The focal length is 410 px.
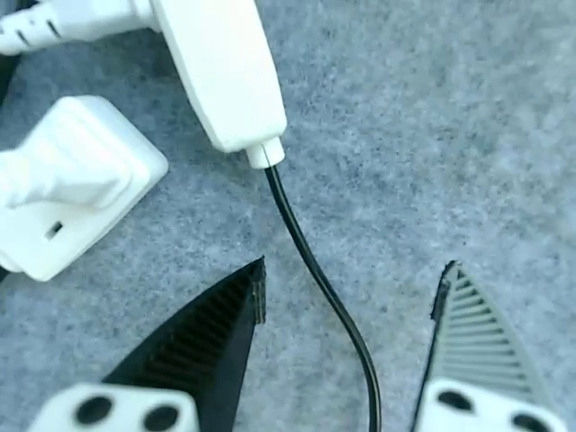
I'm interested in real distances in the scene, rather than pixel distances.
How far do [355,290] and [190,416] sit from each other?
2.92 inches

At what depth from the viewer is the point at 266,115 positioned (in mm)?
96

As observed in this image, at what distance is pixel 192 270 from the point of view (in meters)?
0.132

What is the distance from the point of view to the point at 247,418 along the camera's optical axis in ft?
0.476

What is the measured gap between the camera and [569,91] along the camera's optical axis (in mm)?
119

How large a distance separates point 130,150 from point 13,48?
3.6 cm

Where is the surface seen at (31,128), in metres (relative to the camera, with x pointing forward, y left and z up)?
(0.121, 0.076, 0.027)

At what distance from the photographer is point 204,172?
0.411 ft

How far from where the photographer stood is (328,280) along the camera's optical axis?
0.131 meters

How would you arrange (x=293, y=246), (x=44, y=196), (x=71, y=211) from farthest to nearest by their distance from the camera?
(x=293, y=246) → (x=71, y=211) → (x=44, y=196)

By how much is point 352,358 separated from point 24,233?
0.354 feet

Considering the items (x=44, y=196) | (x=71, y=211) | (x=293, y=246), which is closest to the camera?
(x=44, y=196)

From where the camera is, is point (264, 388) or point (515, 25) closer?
point (515, 25)

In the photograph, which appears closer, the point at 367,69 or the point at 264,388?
the point at 367,69

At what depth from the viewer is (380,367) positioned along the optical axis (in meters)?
0.140

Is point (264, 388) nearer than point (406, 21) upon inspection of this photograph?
No

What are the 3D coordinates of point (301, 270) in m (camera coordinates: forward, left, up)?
(0.132, -0.004, -0.017)

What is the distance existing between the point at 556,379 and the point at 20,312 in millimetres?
184

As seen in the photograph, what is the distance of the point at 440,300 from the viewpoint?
0.387 feet

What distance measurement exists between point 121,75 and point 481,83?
0.343 feet

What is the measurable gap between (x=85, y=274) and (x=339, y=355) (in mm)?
89

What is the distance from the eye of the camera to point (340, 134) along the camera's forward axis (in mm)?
122

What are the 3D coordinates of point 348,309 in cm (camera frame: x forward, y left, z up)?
(13.5, -2.0, -3.0)
